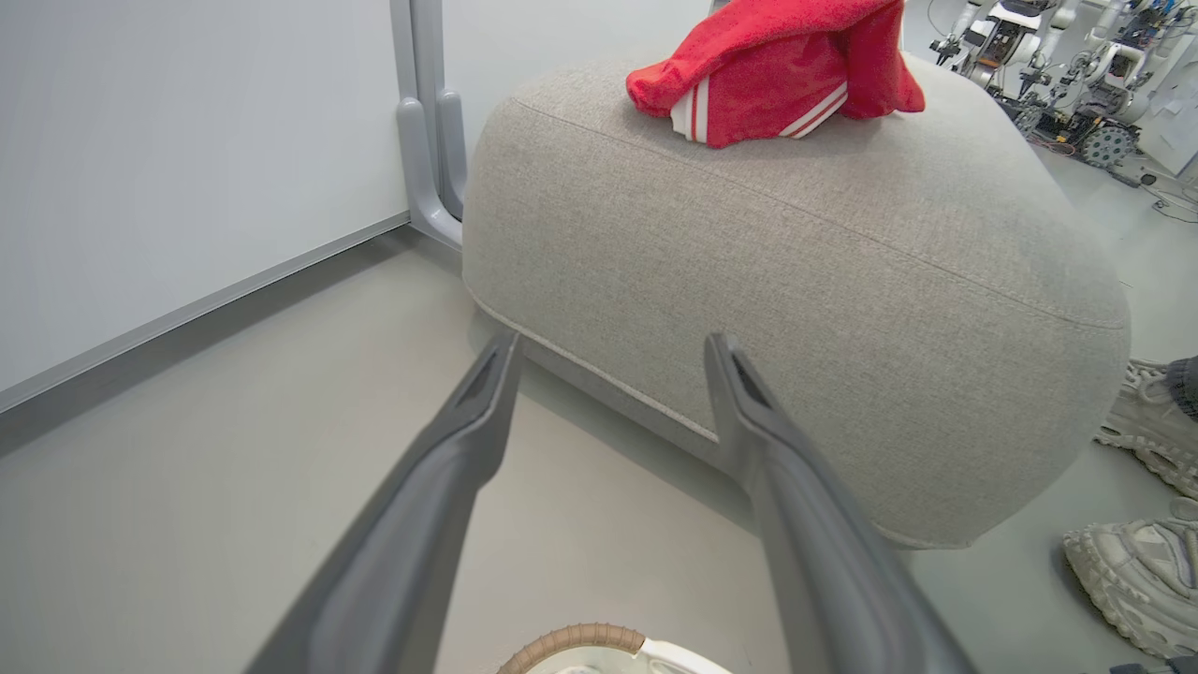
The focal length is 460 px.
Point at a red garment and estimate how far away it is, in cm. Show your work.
Position in the image: (777, 75)
Opposite edges: (626, 87), (898, 51)
Span in pixels = √((898 − 626)² + (87 − 51)²) = 274 px
Actual span ≈ 18.3 cm
Depth = focal length × actual span ÷ span in pixels = 460 × 18.3 ÷ 274 = 30.7 cm
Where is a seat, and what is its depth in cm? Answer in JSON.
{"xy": [796, 282], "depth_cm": 32.0}
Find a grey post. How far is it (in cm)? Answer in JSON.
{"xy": [426, 123], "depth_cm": 62.4}
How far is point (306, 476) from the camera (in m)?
0.443
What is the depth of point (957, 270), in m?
0.294
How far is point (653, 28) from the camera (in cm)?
106.5
